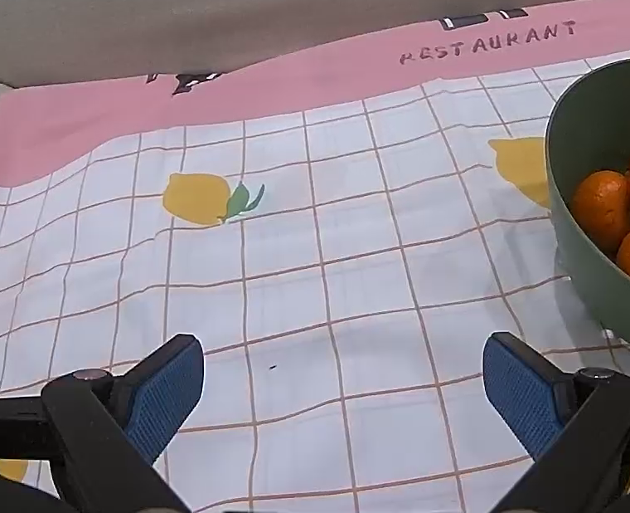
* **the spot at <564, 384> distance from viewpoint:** 0.10 meters
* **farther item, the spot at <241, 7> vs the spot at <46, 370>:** The spot at <241, 7>
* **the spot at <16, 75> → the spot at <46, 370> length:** 0.39 meters
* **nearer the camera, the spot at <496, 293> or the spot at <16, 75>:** The spot at <496, 293>
